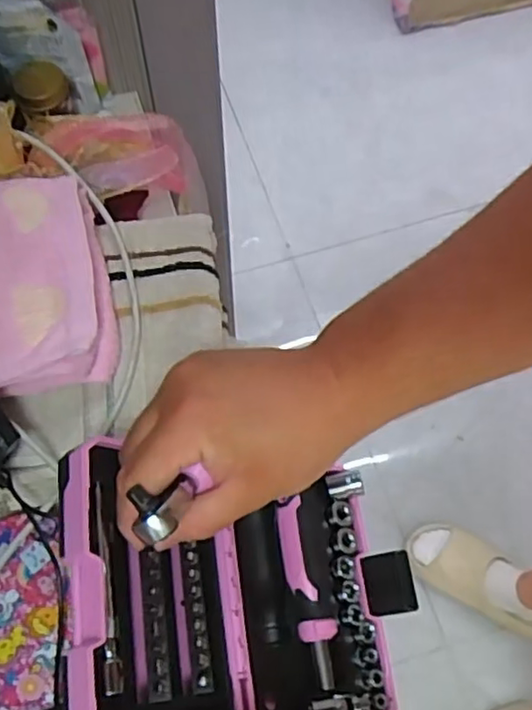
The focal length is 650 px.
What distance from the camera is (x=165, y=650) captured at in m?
0.283

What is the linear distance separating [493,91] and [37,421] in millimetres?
1552

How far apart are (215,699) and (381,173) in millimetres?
1352

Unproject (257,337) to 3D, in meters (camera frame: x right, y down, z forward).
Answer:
(-0.018, -0.034, 1.362)

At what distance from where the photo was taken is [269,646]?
0.347 m

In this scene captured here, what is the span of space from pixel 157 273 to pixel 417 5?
1.472m

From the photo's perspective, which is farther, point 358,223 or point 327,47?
point 327,47

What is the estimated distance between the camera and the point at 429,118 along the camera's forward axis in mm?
1588

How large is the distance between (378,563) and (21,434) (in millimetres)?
224

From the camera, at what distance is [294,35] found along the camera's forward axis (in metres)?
1.683

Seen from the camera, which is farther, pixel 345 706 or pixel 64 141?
pixel 64 141

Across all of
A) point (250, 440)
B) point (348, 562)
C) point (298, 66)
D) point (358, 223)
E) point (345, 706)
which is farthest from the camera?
point (298, 66)

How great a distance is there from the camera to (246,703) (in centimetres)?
31.2

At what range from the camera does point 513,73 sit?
1635 mm

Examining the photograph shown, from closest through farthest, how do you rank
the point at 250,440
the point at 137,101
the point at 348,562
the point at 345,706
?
the point at 250,440 → the point at 345,706 → the point at 348,562 → the point at 137,101

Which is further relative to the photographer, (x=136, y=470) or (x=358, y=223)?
(x=358, y=223)

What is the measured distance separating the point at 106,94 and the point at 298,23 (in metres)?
1.335

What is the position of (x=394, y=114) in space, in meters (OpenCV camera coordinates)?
(0.299, -0.558, 1.594)

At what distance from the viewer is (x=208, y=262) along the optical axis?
15.92 inches

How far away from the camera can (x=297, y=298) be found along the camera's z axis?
139.3cm

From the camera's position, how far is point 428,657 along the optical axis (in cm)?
103.8

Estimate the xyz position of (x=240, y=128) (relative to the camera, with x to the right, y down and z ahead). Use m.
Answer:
(-0.059, -0.500, 1.501)

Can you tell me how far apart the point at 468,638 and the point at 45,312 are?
0.960 m
